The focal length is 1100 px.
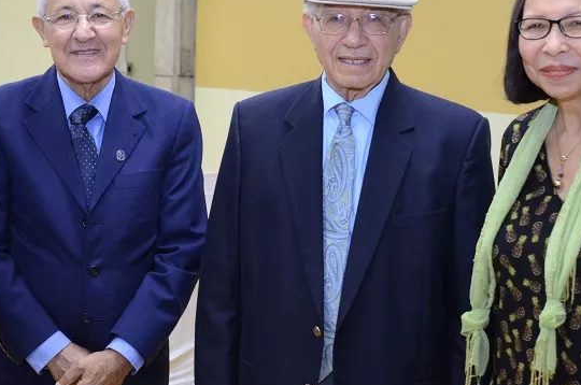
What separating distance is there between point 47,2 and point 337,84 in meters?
0.72

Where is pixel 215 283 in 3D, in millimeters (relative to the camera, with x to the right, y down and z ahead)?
(-148, 180, 2171)

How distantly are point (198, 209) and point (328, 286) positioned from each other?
54 cm

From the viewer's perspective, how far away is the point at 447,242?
83.2 inches

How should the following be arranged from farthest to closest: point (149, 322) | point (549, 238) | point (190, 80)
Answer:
point (190, 80)
point (149, 322)
point (549, 238)

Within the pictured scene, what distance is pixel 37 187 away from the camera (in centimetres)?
239

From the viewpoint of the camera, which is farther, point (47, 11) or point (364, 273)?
point (47, 11)

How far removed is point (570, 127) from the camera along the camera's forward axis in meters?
2.03

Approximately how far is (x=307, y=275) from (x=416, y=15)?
579 centimetres

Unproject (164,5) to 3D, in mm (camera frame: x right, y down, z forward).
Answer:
(-1202, -1771, 10469)

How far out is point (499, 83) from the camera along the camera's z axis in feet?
21.5

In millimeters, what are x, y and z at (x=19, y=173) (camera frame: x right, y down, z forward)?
(-597, -42, 2403)

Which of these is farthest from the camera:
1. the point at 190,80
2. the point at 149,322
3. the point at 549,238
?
the point at 190,80

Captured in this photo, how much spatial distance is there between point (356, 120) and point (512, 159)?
1.00 feet

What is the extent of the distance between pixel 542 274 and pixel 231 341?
0.62 metres

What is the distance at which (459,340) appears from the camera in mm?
2110

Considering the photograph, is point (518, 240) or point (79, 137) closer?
point (518, 240)

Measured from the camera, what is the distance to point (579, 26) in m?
1.95

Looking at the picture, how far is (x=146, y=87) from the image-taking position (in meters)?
2.54

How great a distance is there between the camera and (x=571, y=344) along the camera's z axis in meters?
1.89

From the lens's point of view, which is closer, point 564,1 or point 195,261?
point 564,1

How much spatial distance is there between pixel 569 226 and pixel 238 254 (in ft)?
2.09

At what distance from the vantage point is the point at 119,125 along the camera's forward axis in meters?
2.48
